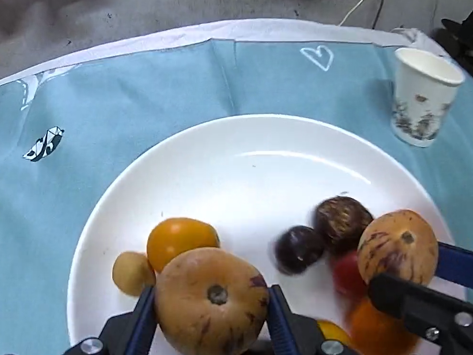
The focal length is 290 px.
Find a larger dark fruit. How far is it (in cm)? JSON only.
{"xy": [299, 248], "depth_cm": 16.6}
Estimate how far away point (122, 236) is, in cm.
18.4
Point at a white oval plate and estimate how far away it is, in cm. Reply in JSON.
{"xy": [253, 176], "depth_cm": 21.1}
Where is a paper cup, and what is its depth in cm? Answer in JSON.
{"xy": [429, 82], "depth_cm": 17.5}
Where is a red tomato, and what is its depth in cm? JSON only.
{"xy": [347, 280], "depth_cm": 15.5}
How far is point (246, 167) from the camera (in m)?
0.213
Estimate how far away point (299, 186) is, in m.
0.207
